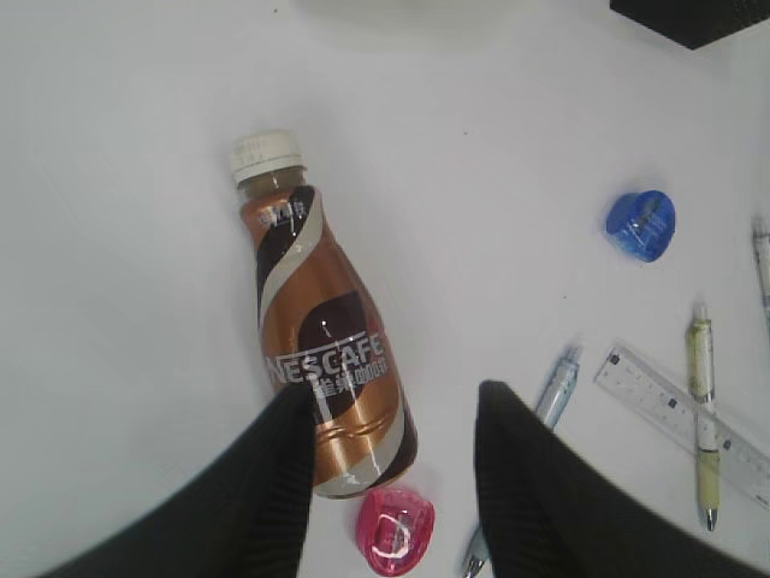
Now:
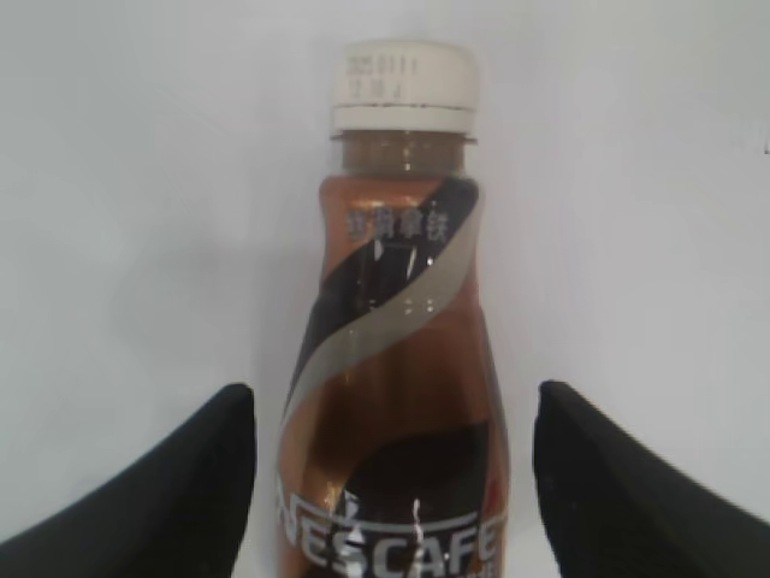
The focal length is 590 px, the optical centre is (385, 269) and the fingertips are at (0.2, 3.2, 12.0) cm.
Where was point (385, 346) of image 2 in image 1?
[294, 270]
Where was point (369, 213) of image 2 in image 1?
[267, 213]
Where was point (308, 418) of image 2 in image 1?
[271, 317]
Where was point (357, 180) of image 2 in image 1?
[256, 200]
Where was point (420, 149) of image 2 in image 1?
[280, 177]
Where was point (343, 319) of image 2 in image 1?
[271, 266]
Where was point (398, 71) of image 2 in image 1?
[257, 147]
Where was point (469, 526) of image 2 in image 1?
[364, 337]
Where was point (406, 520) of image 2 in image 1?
[331, 341]
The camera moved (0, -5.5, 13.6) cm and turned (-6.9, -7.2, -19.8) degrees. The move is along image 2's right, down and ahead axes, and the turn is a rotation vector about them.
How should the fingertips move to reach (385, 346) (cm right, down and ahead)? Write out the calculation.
In image 1: (294, 270)
Lens distortion: small
Without the rotation = (294, 270) rotated by (6.9, 7.2, 19.8) degrees = (384, 182)
Parallax in y = 182 − 346 = -164 px
Pixels from centre = 182 − 269 = -87 px
Depth = (focal length × move down − pixels from centre × move ahead) / parallax = (590 × (-5.5) − (-87) × 13.6) / (-164) = (-3245 − (-1183.2)) / (-164) = -2061.8 / (-164) = 12.6 cm
Right of the camera = (x − centre x) × depth / focal length = (385 − 385) × 12.6 / 590 = 0.0 cm
Down from the camera = (y − centre y) × depth / focal length = (346 − 269) × 12.6 / 590 = 1.6 cm
From the fingertips = (right, down, depth) − fingertips = (0.0, 1.6, 12.6) − (0.2, 3.2, 12.0) = (-0.2, -1.6, 0.6) cm
Between the fingers? maybe
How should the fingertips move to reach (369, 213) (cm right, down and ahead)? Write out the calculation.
In image 1: (267, 213)
Lens distortion: small
Without the rotation = (267, 213) rotated by (6.9, 7.2, 19.8) degrees = (378, 118)
Parallax in y = 118 − 213 = -95 px
Pixels from centre = 118 − 269 = -151 px
Depth = (focal length × move down − pixels from centre × move ahead) / parallax = (590 × (-5.5) − (-151) × 13.6) / (-95) = (-3245 − (-2053.6)) / (-95) = -1191.4 / (-95) = 12.5 cm
Right of the camera = (x − centre x) × depth / focal length = (369 − 385) × 12.5 / 590 = -0.3 cm
Down from the camera = (y − centre y) × depth / focal length = (213 − 269) × 12.5 / 590 = -1.2 cm
From the fingertips = (right, down, depth) − fingertips = (-0.3, -1.2, 12.5) − (0.2, 3.2, 12.0) = (-0.5, -4.4, 0.5) cm
Between the fingers? no
